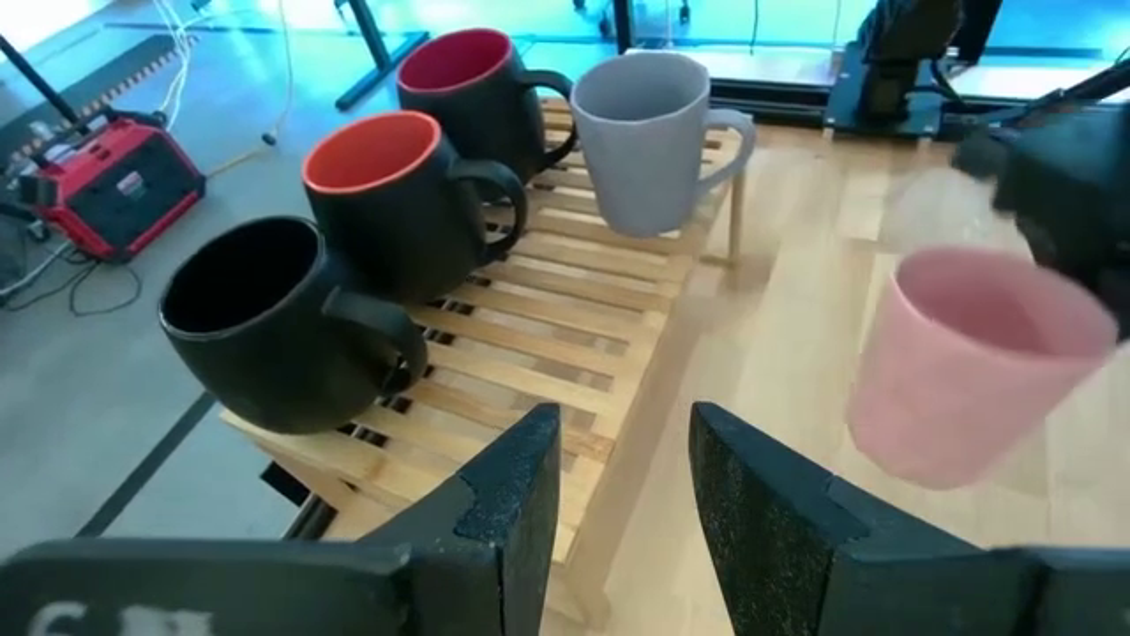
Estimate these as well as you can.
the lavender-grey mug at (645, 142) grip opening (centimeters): 12
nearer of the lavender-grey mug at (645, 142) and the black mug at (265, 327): black mug
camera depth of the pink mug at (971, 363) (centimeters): 23
